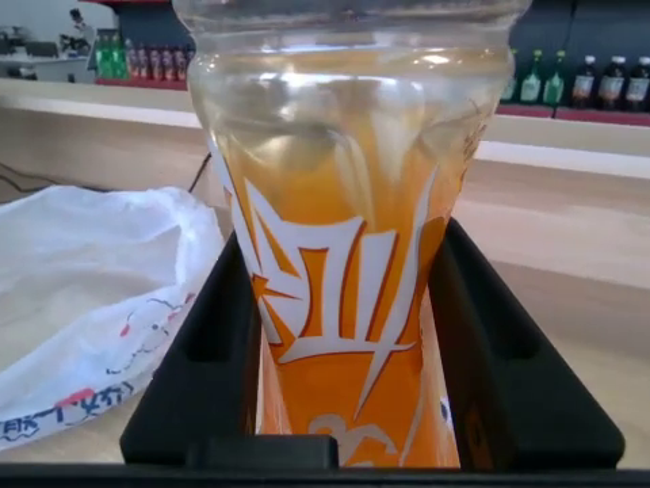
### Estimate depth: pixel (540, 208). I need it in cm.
around 51.2 centimeters

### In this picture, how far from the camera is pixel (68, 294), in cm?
around 46.1 centimeters

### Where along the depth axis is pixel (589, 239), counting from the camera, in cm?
around 50.6 centimeters

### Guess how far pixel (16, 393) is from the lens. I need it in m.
around 0.299 meters

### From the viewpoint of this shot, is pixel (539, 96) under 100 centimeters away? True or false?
false

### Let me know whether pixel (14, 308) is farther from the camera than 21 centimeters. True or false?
true

